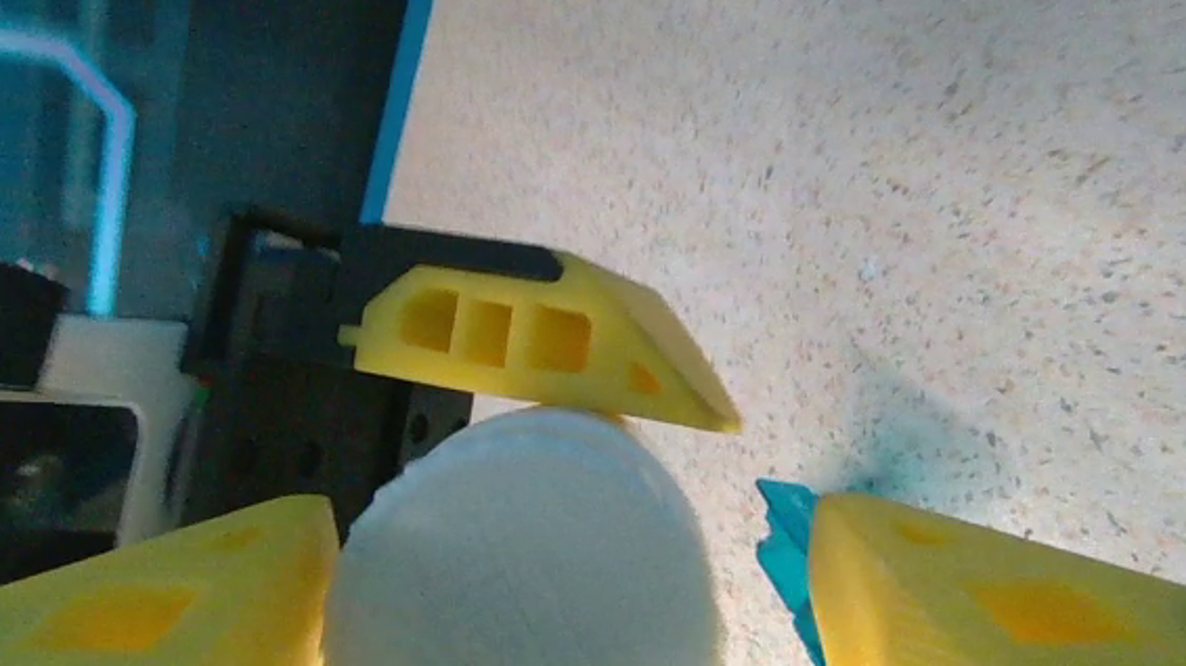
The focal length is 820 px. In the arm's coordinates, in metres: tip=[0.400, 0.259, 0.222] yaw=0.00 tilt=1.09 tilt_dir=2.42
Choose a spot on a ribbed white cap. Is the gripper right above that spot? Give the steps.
Ribbed white cap: pixel (526, 579)
Going straight down, the gripper lands at: (572, 534)
Error right in the picture ≈ 0.008 m (measured in the arm's xy plane; from this camera angle, the point appears left of the landing spot)
Error up in the picture ≈ -0.002 m
Picture right, in the arm's axes = (cos(yaw), sin(yaw)) = (cos(0.00), sin(0.00)) = (1.000, 0.000)
Picture up, in the arm's axes = (-sin(yaw), cos(yaw)) = (0.000, 1.000)
Move = error right · picture right + error up · picture up = 0.008 · (1.000, 0.000) + (-0.002) · (0.000, 1.000) = (0.008, -0.002) m
Goal = tip + move = (0.400, 0.259) + (0.008, -0.002) = (0.408, 0.257) m
Length of the move = √(0.008² + (-0.002)²) = 0.008 m
Lined up (within 0.02 m)? 0.008 < 0.02, so yes
